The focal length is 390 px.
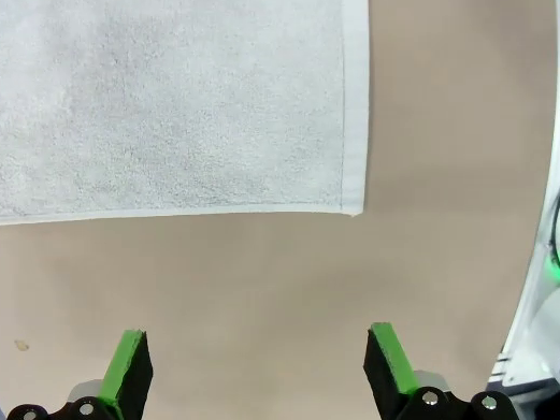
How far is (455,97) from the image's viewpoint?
25.1cm

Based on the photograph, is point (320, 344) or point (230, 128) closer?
point (230, 128)

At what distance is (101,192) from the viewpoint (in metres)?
0.278

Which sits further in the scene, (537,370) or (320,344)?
(537,370)

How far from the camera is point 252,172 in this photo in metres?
0.272

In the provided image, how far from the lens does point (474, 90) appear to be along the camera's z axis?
0.249m

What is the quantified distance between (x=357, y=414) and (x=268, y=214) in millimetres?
229

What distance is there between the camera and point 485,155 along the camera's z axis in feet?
0.866

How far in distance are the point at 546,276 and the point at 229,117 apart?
1.538 feet

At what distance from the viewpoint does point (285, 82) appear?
25.1cm

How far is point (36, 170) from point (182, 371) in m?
0.222

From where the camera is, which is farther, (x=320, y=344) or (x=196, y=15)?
(x=320, y=344)

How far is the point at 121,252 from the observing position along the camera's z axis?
295 mm

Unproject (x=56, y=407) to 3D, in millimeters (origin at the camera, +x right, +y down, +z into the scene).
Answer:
(-264, 234, 367)

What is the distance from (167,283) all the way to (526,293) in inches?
18.42

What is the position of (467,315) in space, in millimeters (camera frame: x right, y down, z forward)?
(167, 91, 310)

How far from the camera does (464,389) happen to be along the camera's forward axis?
0.340m

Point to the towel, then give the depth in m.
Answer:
(157, 87), 0.252 m
